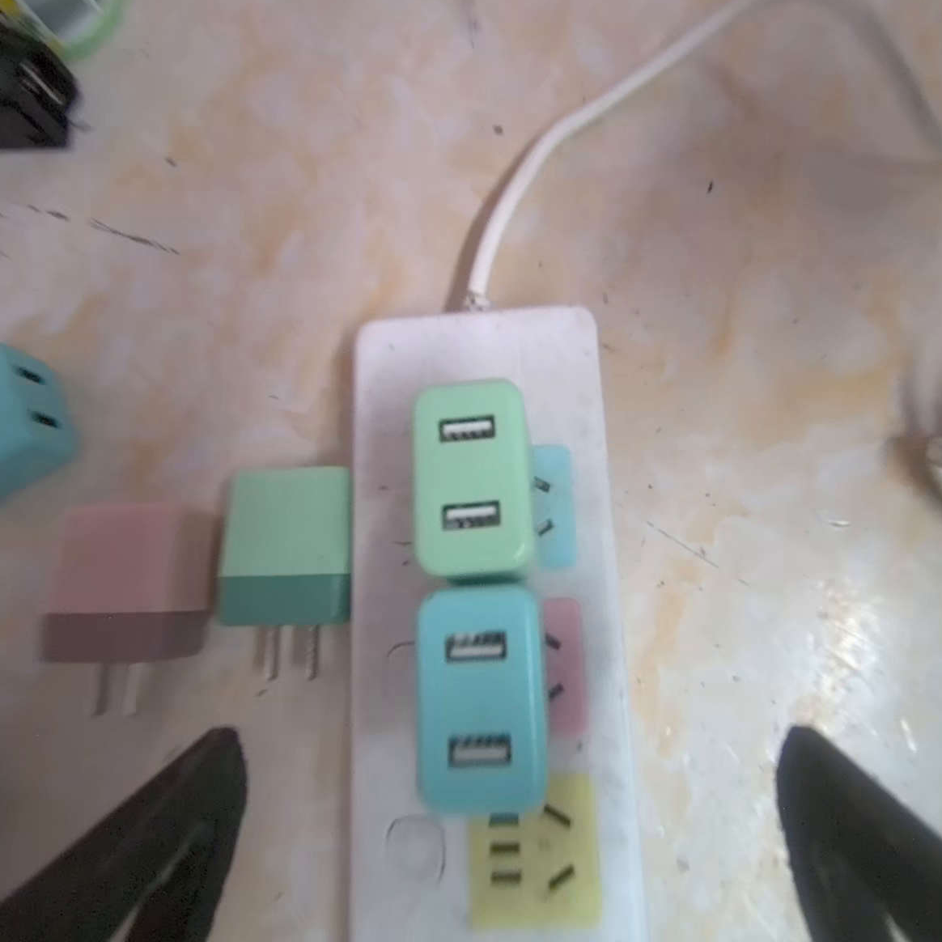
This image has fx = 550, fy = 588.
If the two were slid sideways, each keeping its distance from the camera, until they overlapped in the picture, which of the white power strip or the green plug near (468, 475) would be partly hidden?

The white power strip

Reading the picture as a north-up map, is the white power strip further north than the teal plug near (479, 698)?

Yes

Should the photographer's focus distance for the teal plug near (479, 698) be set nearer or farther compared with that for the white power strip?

Nearer

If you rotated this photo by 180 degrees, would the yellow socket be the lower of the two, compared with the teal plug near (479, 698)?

No

